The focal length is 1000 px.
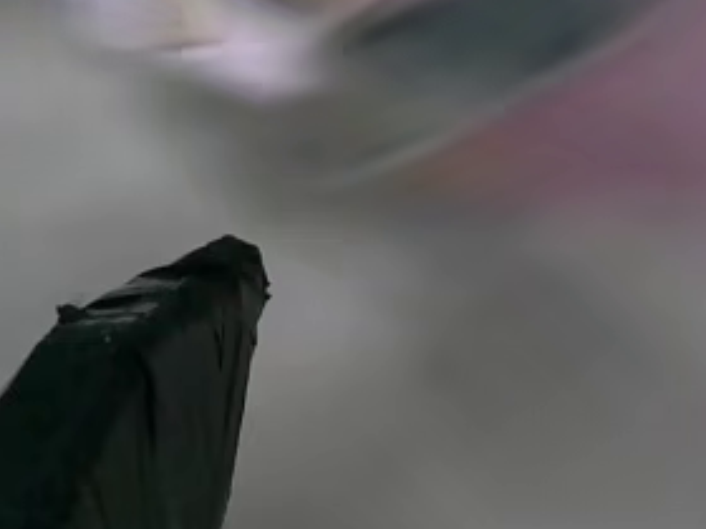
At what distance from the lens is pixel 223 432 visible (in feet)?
0.315

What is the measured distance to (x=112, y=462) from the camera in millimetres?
69

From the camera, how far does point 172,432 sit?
8.1 cm

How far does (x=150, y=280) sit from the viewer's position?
0.309 ft

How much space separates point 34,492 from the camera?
0.064 m

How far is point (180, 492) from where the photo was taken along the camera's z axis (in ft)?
0.273
